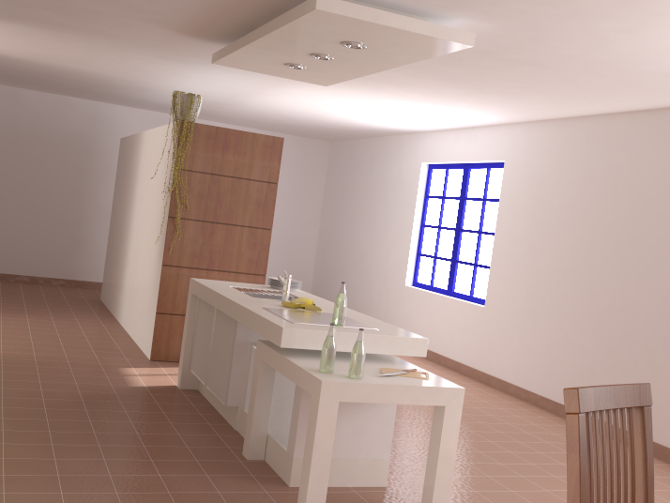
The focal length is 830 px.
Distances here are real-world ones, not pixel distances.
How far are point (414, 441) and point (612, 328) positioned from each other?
2.01 meters

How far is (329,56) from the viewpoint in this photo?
5.14 meters

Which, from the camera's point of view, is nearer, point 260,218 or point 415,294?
point 260,218

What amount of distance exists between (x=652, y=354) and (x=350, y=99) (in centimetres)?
357

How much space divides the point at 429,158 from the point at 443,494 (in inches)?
234

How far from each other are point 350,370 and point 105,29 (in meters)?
3.50

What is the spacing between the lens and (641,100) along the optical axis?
596cm

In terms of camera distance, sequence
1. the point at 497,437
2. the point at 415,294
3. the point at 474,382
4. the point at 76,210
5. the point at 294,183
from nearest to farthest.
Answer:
the point at 497,437
the point at 474,382
the point at 415,294
the point at 76,210
the point at 294,183

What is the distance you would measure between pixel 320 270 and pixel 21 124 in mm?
4517

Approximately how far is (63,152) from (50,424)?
6.95 meters

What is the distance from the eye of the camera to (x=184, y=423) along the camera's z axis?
5109 millimetres

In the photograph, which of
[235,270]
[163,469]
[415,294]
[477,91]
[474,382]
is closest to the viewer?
[163,469]

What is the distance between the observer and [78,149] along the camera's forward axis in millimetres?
11052

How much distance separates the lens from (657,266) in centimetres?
604

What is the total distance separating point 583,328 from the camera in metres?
6.71

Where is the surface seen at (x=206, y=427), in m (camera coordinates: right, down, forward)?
(-0.78, 1.07, 5.09)

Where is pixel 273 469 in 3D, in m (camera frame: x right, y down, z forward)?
(-0.33, 1.16, 4.43)

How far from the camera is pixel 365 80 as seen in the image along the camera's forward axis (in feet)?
21.8

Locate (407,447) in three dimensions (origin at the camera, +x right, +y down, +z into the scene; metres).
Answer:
(0.46, 1.23, 5.24)

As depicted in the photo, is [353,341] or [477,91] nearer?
[353,341]

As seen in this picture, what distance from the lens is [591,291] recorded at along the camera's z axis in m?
6.66

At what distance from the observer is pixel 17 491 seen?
366 cm

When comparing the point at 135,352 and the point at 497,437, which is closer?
the point at 497,437
